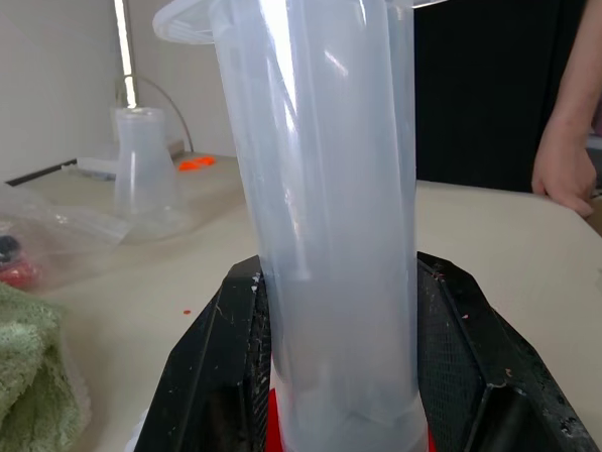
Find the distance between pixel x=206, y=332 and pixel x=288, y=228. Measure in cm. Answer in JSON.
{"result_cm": 2.3}
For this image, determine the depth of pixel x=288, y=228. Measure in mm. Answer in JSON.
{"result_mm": 75}
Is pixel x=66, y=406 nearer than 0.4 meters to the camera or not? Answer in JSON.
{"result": true}
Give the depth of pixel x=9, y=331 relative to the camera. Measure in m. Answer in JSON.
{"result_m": 0.205}
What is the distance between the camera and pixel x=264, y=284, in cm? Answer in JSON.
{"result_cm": 8.3}
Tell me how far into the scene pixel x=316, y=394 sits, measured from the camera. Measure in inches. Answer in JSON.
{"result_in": 3.3}
